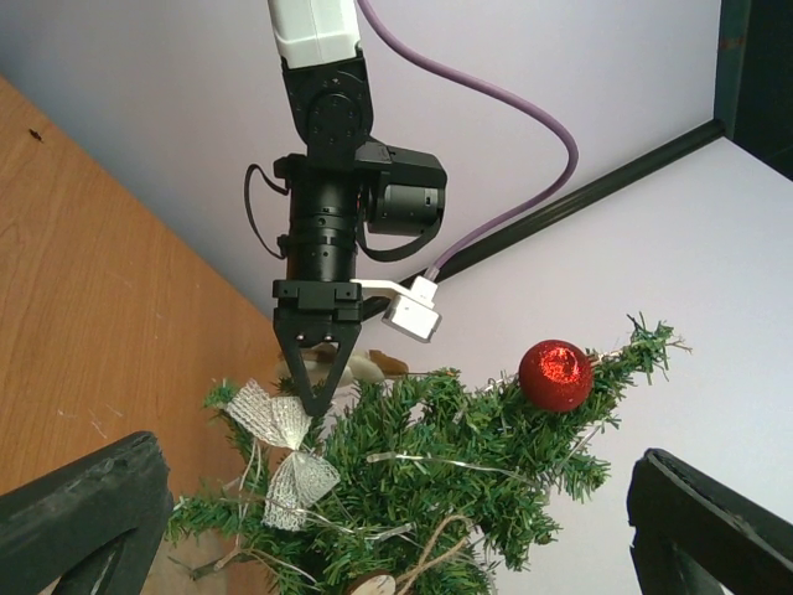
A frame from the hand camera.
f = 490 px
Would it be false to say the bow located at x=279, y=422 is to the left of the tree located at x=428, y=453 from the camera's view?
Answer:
no
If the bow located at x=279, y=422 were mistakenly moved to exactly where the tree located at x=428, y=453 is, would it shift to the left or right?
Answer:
right
